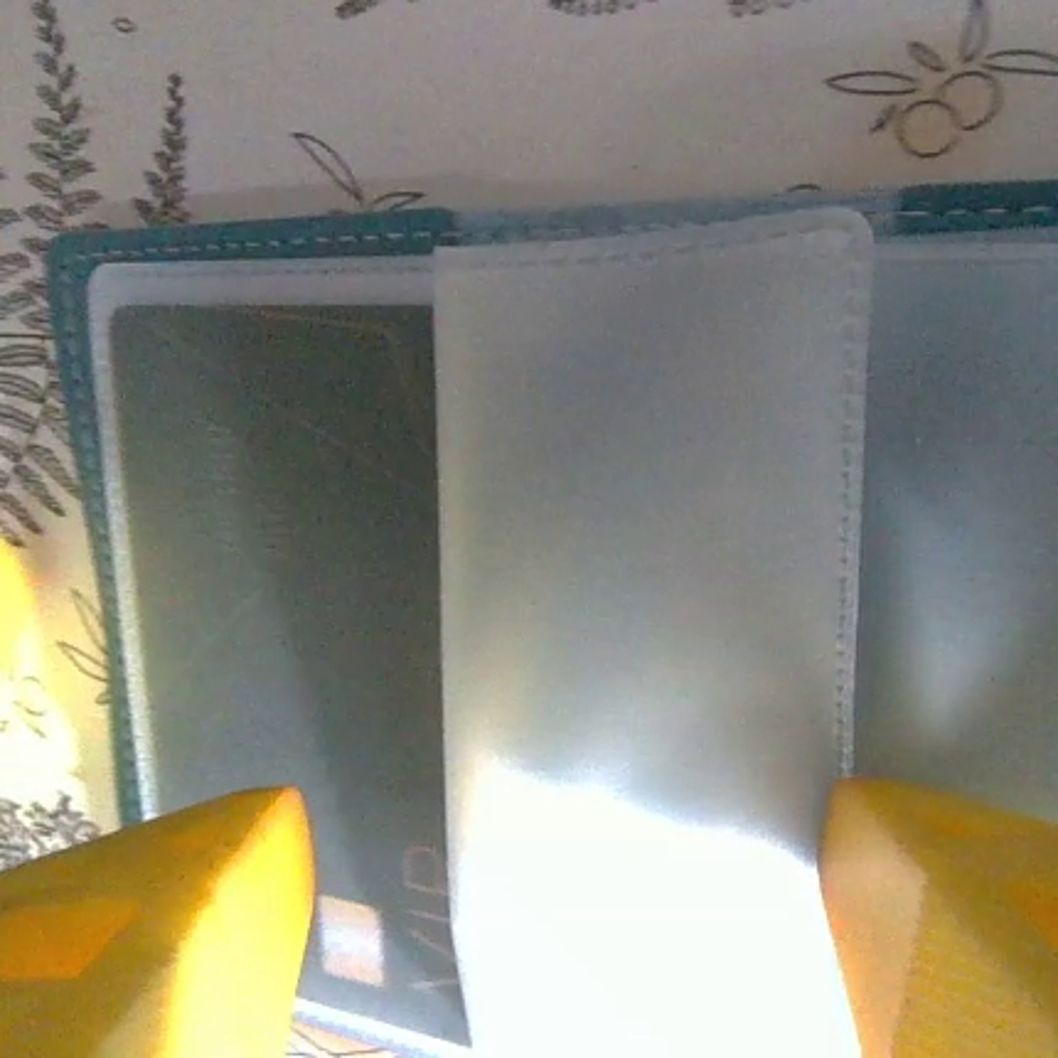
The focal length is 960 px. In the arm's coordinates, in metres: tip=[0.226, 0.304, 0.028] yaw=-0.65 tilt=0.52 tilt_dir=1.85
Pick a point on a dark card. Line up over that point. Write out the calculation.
Dark card: pixel (257, 569)
Where the gripper would land: (601, 796)
Error right in the image ≈ -0.047 m
Error up in the image ≈ 0.020 m
Image right, in the arm's axes = (cos(yaw), sin(yaw)) = (cos(-0.65), sin(-0.65)) = (0.796, -0.605)
Image up, in the arm's axes = (-sin(yaw), cos(yaw)) = (0.605, 0.796)
Move = error right × image right + error up × image up = -0.047 × (0.796, -0.605) + 0.020 × (0.605, 0.796) = (-0.025, 0.044) m
Goal = tip + move = (0.226, 0.304) + (-0.025, 0.044) = (0.201, 0.348) m
Distance to move = √((-0.025)² + 0.044²) = 0.051 m
Already lined up (within 0.02 m)? 0.051 ≥ 0.02, so no
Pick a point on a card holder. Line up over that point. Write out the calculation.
Card holder: pixel (281, 517)
Where the gripper would land: (601, 796)
Error right in the image ≈ -0.042 m
Error up in the image ≈ 0.026 m
Image right, in the arm's axes = (cos(yaw), sin(yaw)) = (cos(-0.65), sin(-0.65)) = (0.796, -0.605)
Image up, in the arm's axes = (-sin(yaw), cos(yaw)) = (0.605, 0.796)
Move = error right × image right + error up × image up = -0.042 × (0.796, -0.605) + 0.026 × (0.605, 0.796) = (-0.018, 0.046) m
Goal = tip + move = (0.226, 0.304) + (-0.018, 0.046) = (0.208, 0.350) m
Distance to move = √((-0.018)² + 0.046²) = 0.049 m
Already lined up (within 0.02 m)? 0.049 ≥ 0.02, so no
